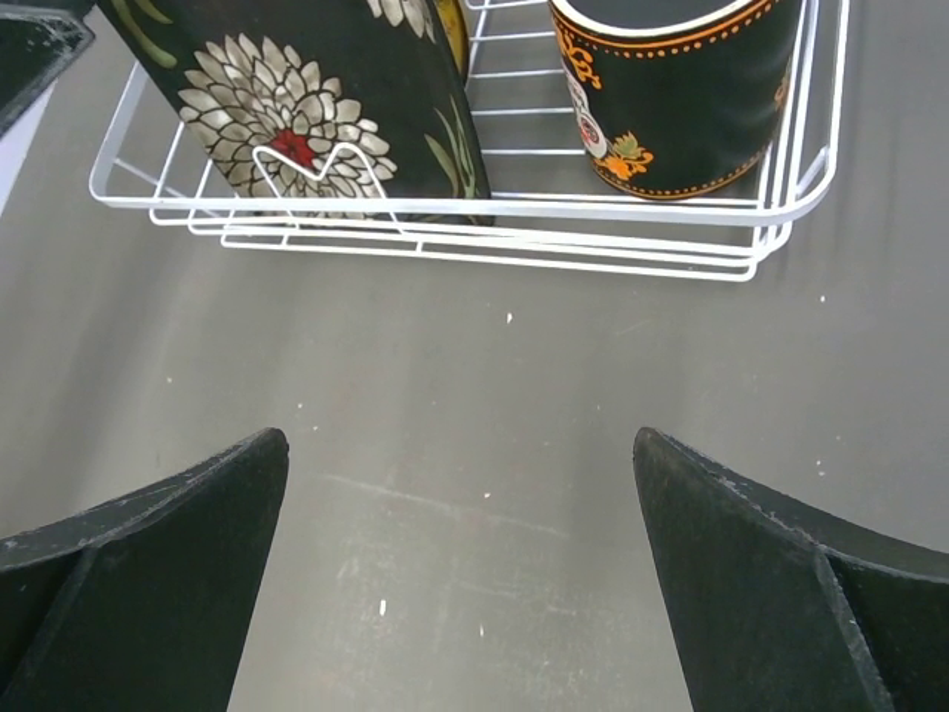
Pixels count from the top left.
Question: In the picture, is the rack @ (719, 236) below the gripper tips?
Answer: No

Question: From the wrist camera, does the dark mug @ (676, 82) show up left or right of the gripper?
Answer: Right

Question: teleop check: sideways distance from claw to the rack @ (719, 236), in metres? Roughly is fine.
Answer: 0.14 m right

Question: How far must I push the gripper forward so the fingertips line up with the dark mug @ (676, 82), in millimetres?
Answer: ~159 mm

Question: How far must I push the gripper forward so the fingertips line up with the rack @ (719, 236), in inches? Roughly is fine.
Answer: ~7 in

